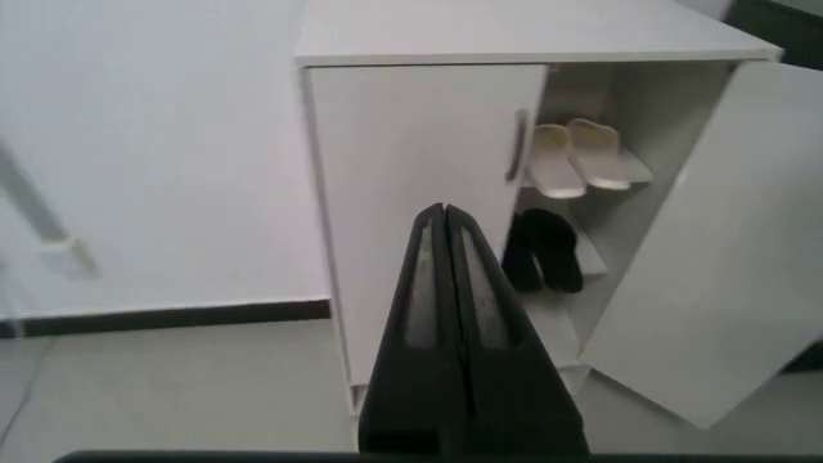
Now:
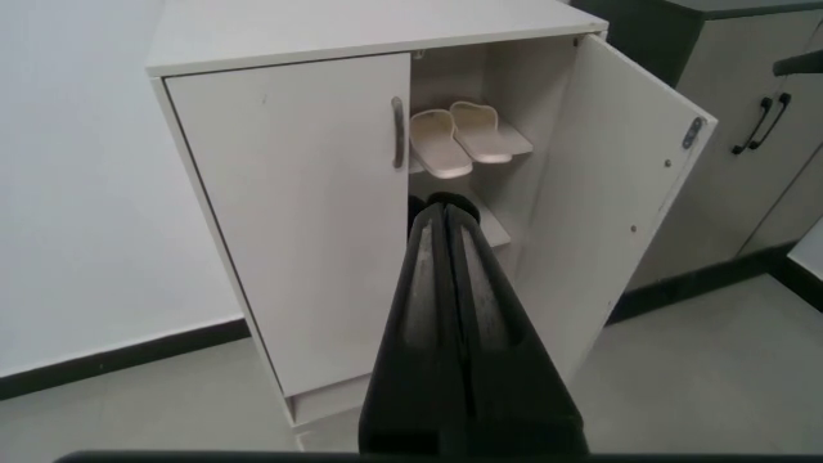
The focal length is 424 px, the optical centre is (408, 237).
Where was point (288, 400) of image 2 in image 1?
[353, 389]
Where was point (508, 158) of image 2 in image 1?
[625, 186]
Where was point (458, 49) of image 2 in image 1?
[584, 64]
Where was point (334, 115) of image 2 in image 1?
[458, 119]
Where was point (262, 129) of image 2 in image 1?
[387, 125]
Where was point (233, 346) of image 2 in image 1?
[314, 325]
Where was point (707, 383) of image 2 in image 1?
out of view
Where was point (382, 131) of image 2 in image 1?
[501, 142]
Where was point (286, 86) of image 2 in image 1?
[417, 86]
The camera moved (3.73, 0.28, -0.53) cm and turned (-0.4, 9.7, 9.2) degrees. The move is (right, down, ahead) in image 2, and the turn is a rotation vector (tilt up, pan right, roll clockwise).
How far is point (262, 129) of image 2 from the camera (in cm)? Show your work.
Match in image 1: (387, 125)
Lens distortion: small
Corrected for the turn = (387, 125) rotated by (0.4, -9.7, -9.2) degrees = (295, 130)
Parallax in x = 295 - 262 = 33 px
Pixels from centre = 295 - 408 = -113 px
Depth = (focal length * move right - pixels from centre * move ahead) / parallax = (424 * 3.73 - (-113) * (-0.53)) / 33 = (1581.52 - 59.89) / 33 = 1521.63 / 33 = 46.1 cm
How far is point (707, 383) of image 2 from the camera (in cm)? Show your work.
Match in image 1: out of view, so can't triangulate
Depth by eye: about 110.5 cm
